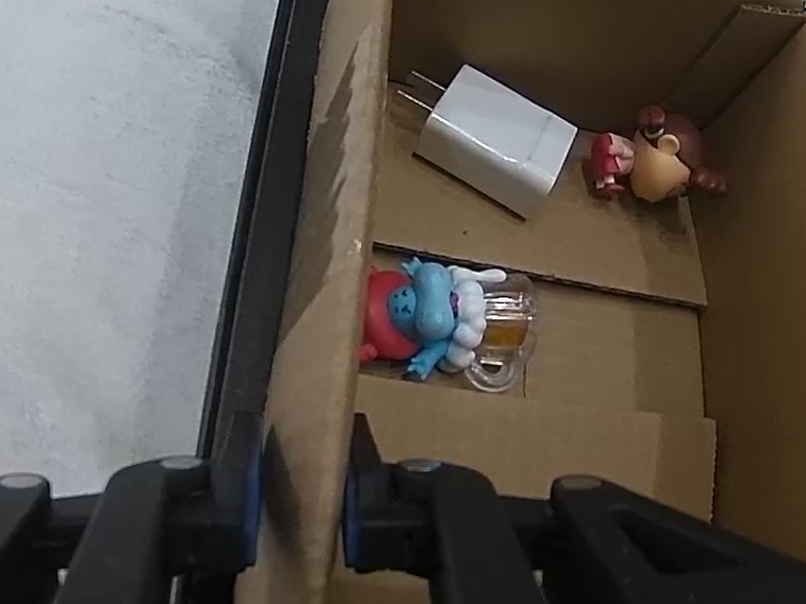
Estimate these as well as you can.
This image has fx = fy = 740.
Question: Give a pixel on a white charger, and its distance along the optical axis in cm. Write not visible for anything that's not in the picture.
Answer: (494, 155), 23.0 cm

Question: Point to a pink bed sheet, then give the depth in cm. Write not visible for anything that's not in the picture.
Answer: not visible

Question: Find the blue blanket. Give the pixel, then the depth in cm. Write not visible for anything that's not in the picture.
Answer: not visible

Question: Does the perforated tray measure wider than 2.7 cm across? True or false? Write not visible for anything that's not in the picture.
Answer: not visible

